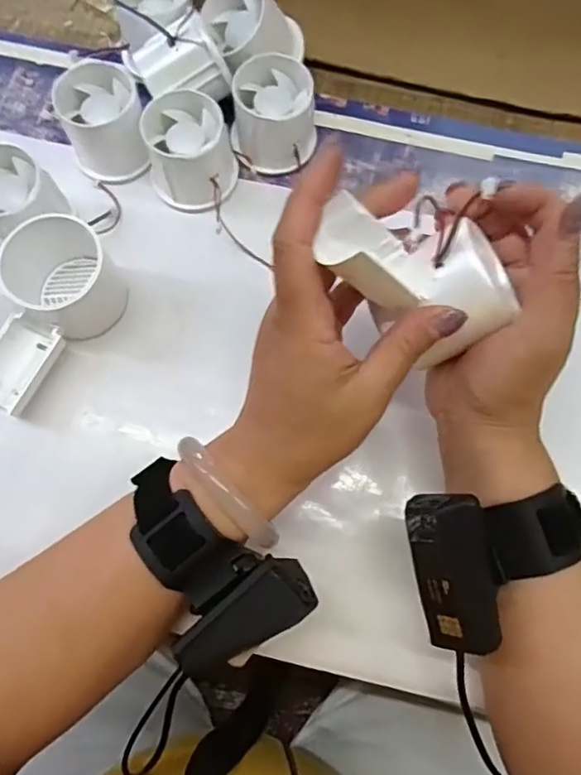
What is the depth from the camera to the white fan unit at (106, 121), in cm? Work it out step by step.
Edge pixels: (76, 62), (132, 180)
Real size across the view: about 8.6 cm
Size in pixels = sqrt((132 - 76)^2 + (180 - 62)^2) = 131 px
Focal length: about 570 px
Distance = focal length * real size / size in pixels = 570 * 8.6 / 131 = 37.4 cm
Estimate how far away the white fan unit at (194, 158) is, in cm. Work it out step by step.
Edge pixels: (171, 91), (205, 210)
Real size across the view: about 8.1 cm
Size in pixels = sqrt((205 - 171)^2 + (210 - 91)^2) = 124 px
Distance = focal length * real size / size in pixels = 570 * 8.1 / 124 = 37.2 cm
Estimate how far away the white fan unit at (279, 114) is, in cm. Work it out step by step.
Edge pixels: (273, 52), (273, 175)
Real size across the view: about 8.2 cm
Size in pixels = 175 - 52 = 123 px
Distance = focal length * real size / size in pixels = 570 * 8.2 / 123 = 38.0 cm
